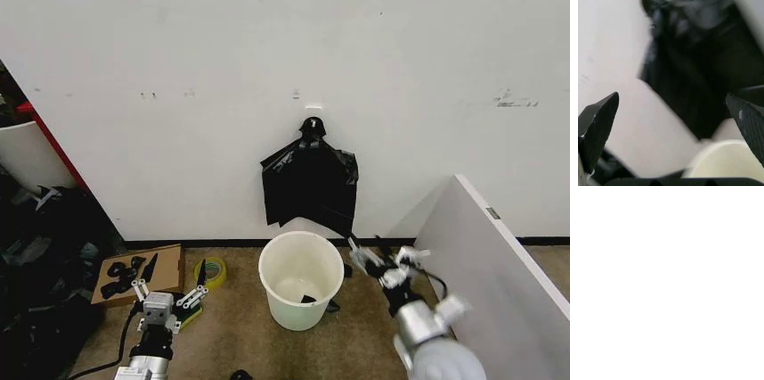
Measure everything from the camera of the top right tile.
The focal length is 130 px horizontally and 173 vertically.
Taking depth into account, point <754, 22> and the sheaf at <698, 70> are 15 cm apart.
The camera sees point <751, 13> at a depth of 30 cm.
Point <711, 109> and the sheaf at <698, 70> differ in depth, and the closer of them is the sheaf at <698, 70>.
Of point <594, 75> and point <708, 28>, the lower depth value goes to point <708, 28>.
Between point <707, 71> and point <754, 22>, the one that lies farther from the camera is point <707, 71>.
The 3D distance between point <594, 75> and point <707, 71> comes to 50 cm.
